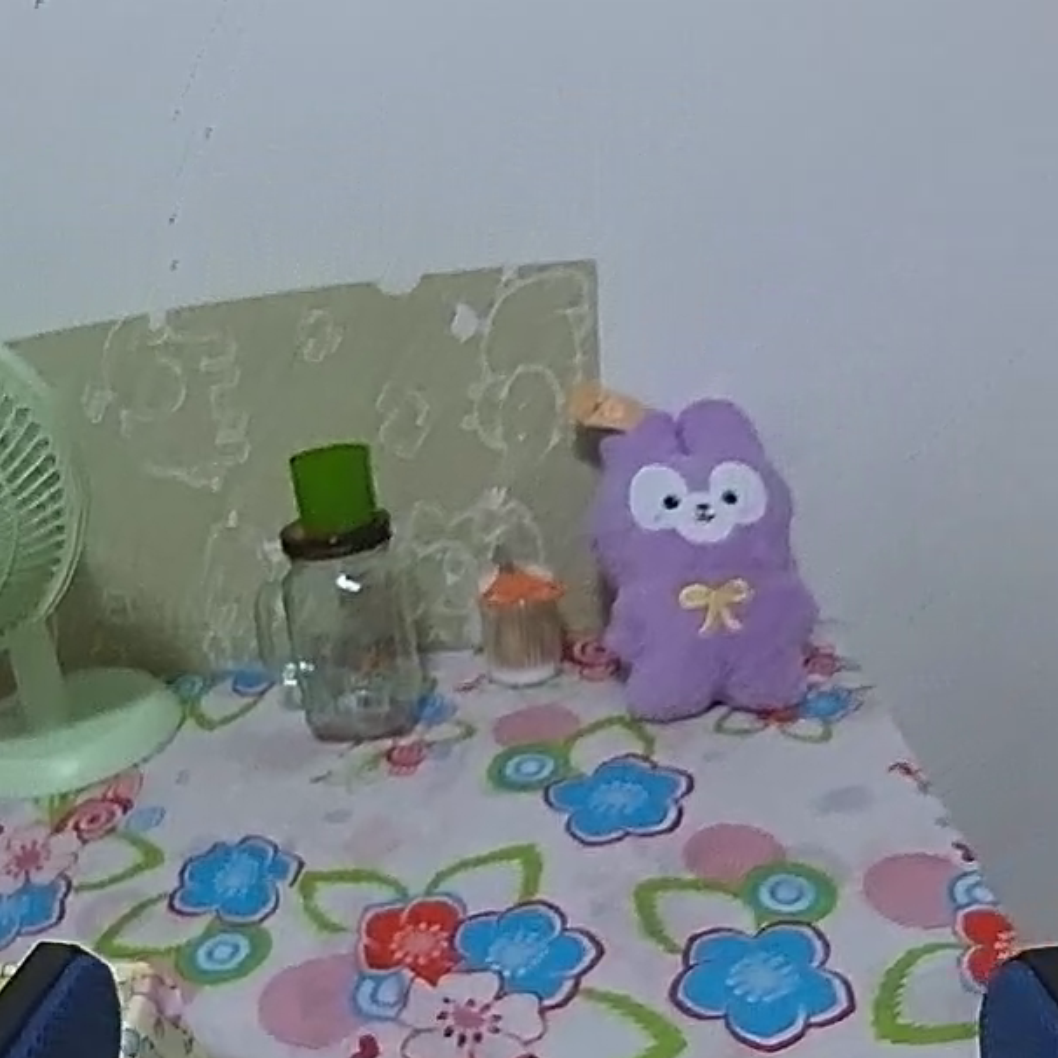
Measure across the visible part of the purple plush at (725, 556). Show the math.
Actual span ≈ 12.4 cm
Endpoints: (607, 573), (790, 548)
Span in pixels = √((790 - 607)² + (573 - 548)²) = 185 px
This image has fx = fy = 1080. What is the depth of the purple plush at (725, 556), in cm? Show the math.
Distance from the camera = focal length × actual span / span in pixels = 1080 × 12.4 / 185 = 72.4 cm
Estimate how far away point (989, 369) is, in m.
0.760
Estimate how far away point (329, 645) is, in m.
0.686
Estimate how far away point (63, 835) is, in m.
0.624
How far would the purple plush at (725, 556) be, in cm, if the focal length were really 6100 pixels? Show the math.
Distance from the camera = focal length × actual span / span in pixels = 6100 × 12.4 / 185 = 408.9 cm
